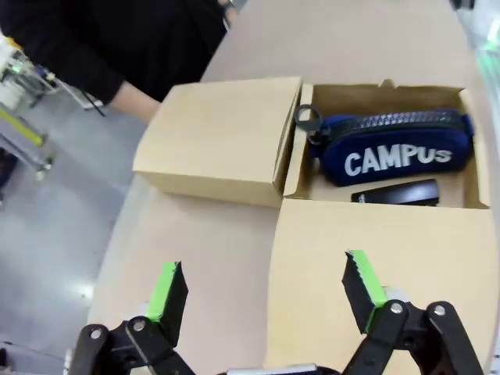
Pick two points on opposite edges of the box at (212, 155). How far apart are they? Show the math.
Real size ≈ 19.0 cm
Opposite edges: (207, 197), (223, 82)
Apparent size = √((223 - 207)² + (197 - 82)²) = 116 px
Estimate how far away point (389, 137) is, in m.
0.31
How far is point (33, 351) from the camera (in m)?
1.35
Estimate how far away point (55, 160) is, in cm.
215.8
